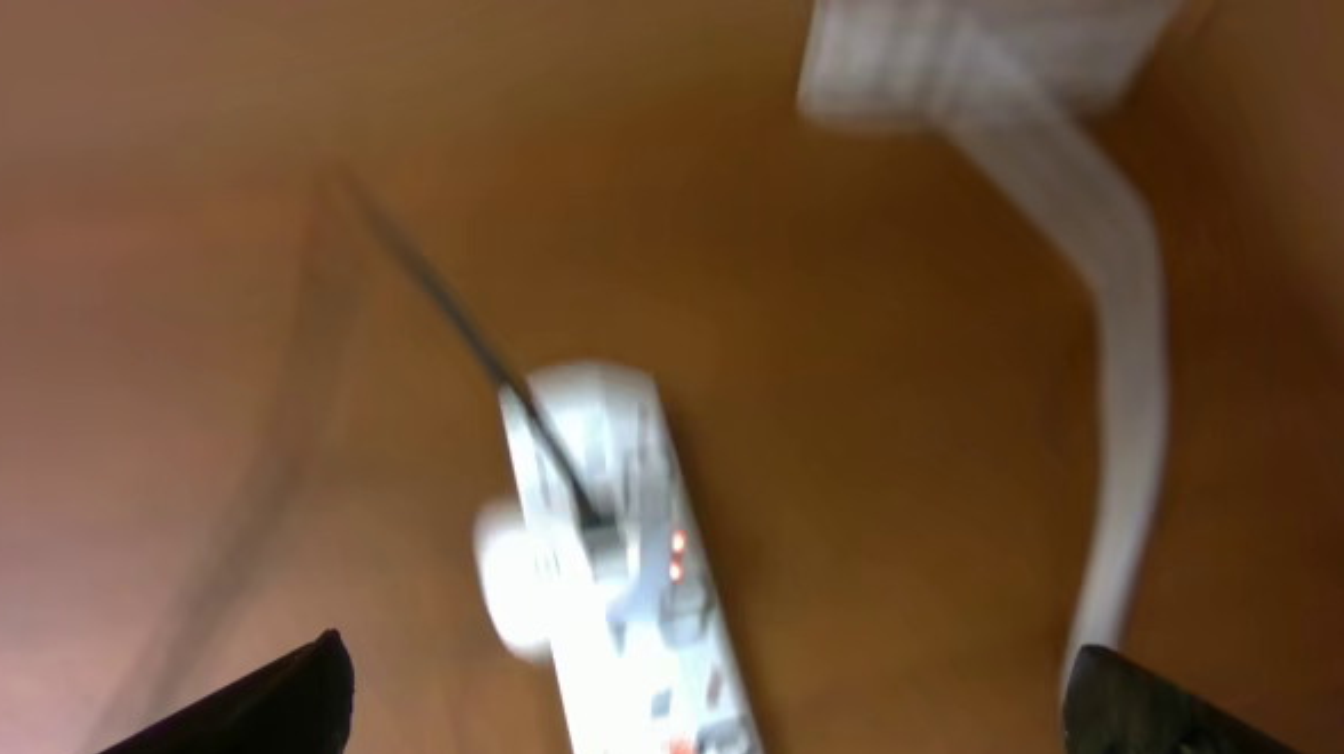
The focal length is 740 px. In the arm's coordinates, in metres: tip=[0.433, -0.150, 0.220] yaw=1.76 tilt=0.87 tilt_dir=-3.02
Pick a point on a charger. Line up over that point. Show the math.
Charger: pixel (522, 590)
Spot straight below the gripper: (670, 732)
Gap right in the picture ≈ -0.055 m
Gap up in the picture ≈ 0.046 m
Picture right, in the arm's axes = (cos(yaw), sin(yaw)) = (cos(1.76), sin(1.76)) = (-0.188, 0.982)
Picture up, in the arm's axes = (-sin(yaw), cos(yaw)) = (-0.982, -0.188)
Move = gap right × picture right + gap up × picture up = -0.055 × (-0.188, 0.982) + 0.046 × (-0.982, -0.188) = (-0.035, -0.063) m
New position = tip + move = (0.433, -0.150) + (-0.035, -0.063) = (0.398, -0.213) m
Distance to move = √((-0.035)² + (-0.063)²) = 0.072 m
Lined up before moving (within 0.02 m)? 0.072 ≥ 0.02, so no
